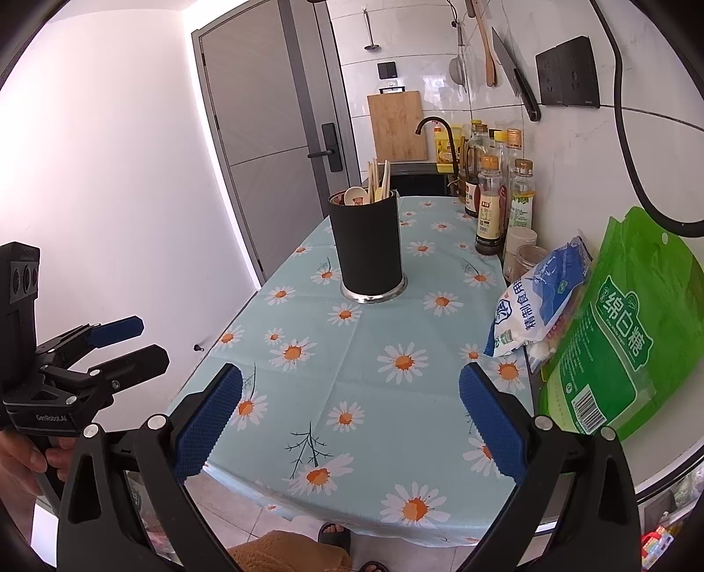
### In this picture, how far from the camera is the spot at (562, 203)?
The camera is 29.0 cm from the spot at (562, 203).

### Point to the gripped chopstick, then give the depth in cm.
I'd need a view that shows the gripped chopstick, and this one doesn't.

### Depth check: which is nearer the camera, the spot at (428, 339) or the blue-and-white bag located at (537, 299)?
The blue-and-white bag located at (537, 299) is nearer the lens.

